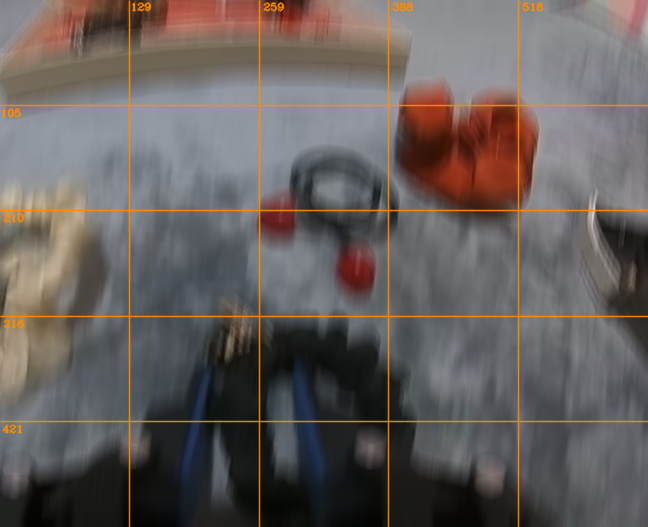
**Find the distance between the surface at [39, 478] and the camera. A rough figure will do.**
2 inches

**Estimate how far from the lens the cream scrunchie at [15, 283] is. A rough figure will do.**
4 inches

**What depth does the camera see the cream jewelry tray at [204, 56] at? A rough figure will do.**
10 inches

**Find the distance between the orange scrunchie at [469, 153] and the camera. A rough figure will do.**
8 inches

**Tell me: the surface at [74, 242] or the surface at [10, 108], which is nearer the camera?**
the surface at [74, 242]

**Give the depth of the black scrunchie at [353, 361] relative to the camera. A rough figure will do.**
5 inches

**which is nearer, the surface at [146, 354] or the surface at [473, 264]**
the surface at [146, 354]

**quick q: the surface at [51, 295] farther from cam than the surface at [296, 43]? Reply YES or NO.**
NO

